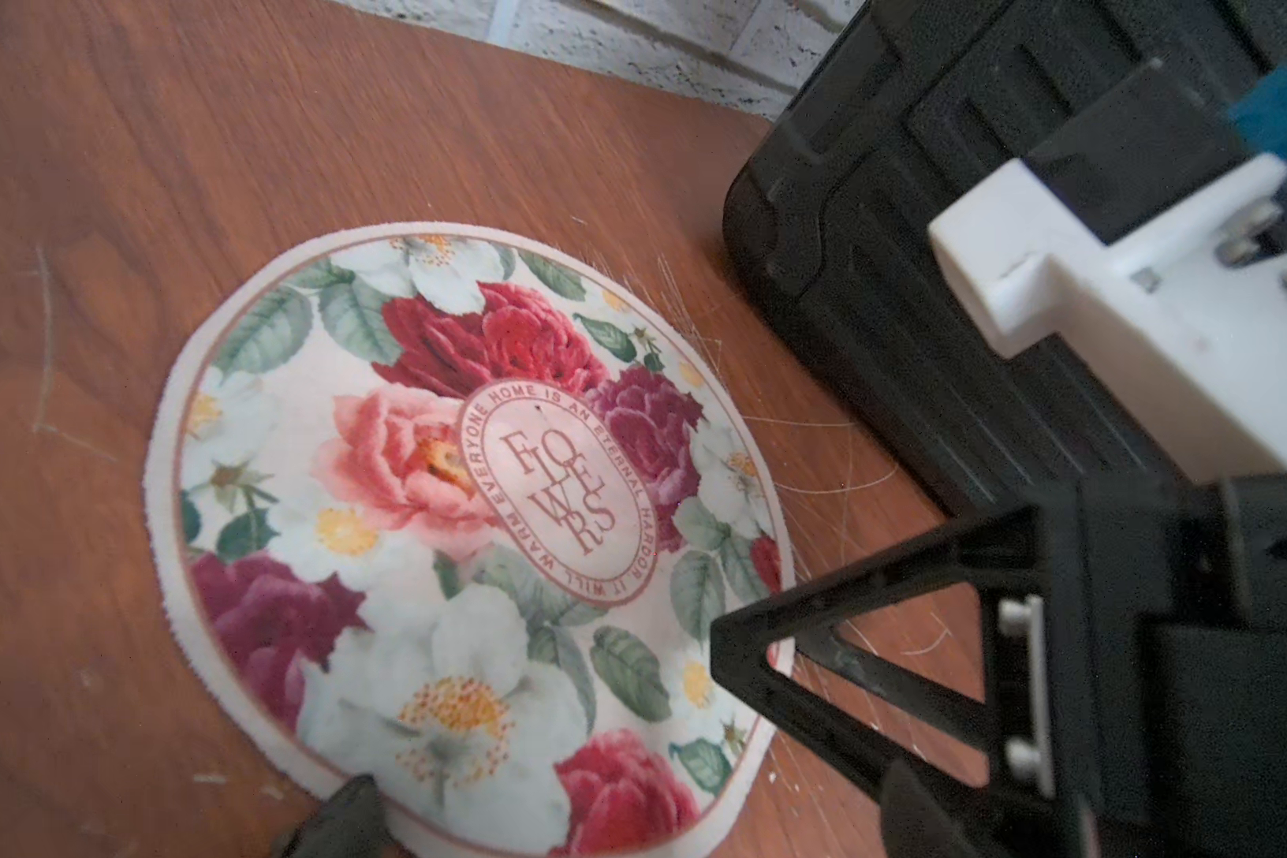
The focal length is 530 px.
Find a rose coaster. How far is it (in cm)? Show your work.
Pixel: (466, 520)
Endpoints: (179, 360), (772, 730)
Apparent span = √((772 - 179)² + (730 - 360)²) = 699 px
True span ≈ 17.2 cm
Distance from the camera = focal length × true span / apparent span = 530 × 17.2 / 699 = 13.0 cm
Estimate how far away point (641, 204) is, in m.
0.243
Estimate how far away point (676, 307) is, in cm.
22.3
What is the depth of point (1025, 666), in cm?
9.6
